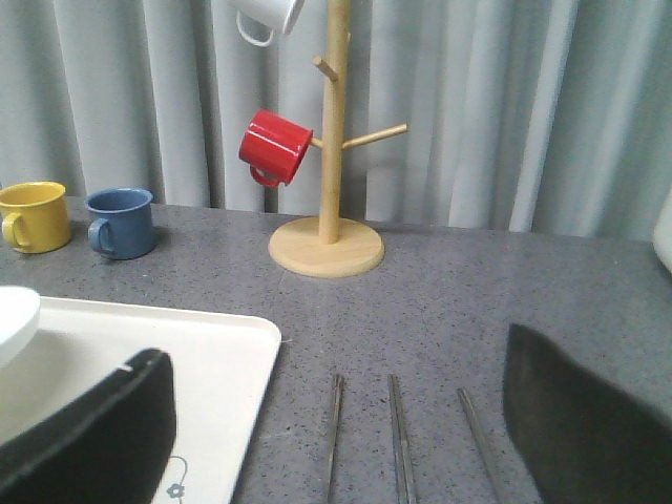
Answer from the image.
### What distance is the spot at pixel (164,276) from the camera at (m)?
0.60

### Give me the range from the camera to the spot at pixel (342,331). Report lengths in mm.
519

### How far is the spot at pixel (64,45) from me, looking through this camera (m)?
0.70

